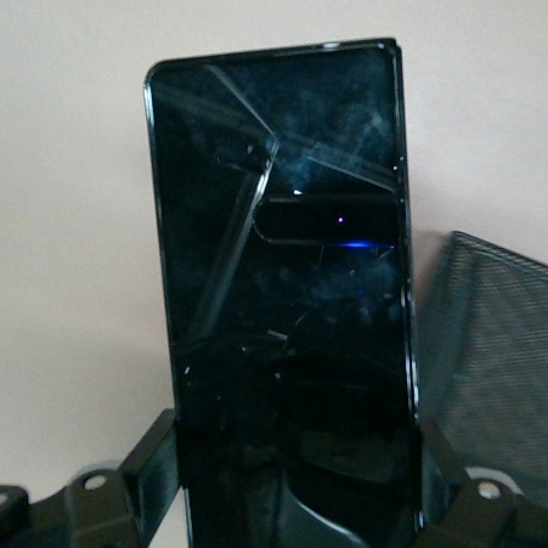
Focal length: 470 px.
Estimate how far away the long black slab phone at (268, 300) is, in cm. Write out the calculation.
Real size ≈ 6.7 cm
Edges: (165, 306), (411, 292)
Apparent size = sqrt((411 - 165)^2 + (306 - 292)^2) = 246 px
Depth = focal length * real size / apparent size = 470 * 6.7 / 246 = 12.8 cm
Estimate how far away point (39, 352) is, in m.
0.346
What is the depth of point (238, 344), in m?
0.127
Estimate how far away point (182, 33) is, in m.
0.297
